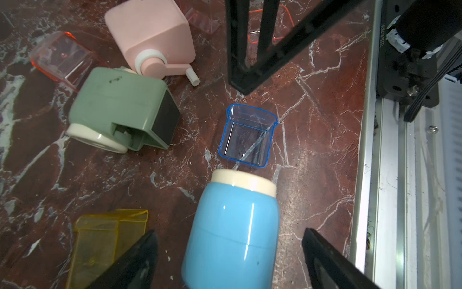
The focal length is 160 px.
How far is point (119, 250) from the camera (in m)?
0.12
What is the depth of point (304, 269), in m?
0.16
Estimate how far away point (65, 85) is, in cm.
21.0
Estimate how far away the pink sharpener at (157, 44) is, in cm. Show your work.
Physical size ≈ 7.6 cm
Opposite edges: (127, 62), (189, 27)
Apparent size = √((189 - 127)² + (62 - 27)²) = 71 px
Distance from the camera = focal length × physical size / apparent size = 160 × 7.6 / 71 = 17.1 cm
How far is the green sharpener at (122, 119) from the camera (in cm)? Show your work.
Physical size ≈ 7.2 cm
Opposite edges: (114, 152), (135, 73)
Apparent size = √((135 - 114)² + (152 - 73)²) = 82 px
Distance from the camera = focal length × physical size / apparent size = 160 × 7.2 / 82 = 14.0 cm
